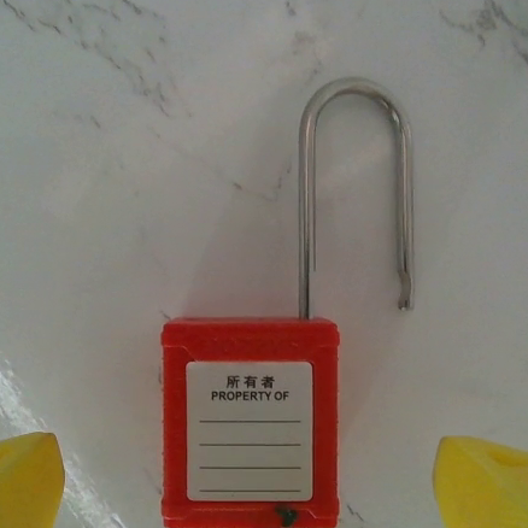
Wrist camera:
**Work out how far the gripper fingertips are from the silver hook located at (x=340, y=87). (in centimetres) Say it as you would aloud.**
nine centimetres

**Along the gripper's pointing direction, would the red padlock lie beyond a 2.8 centimetres advance?**
no

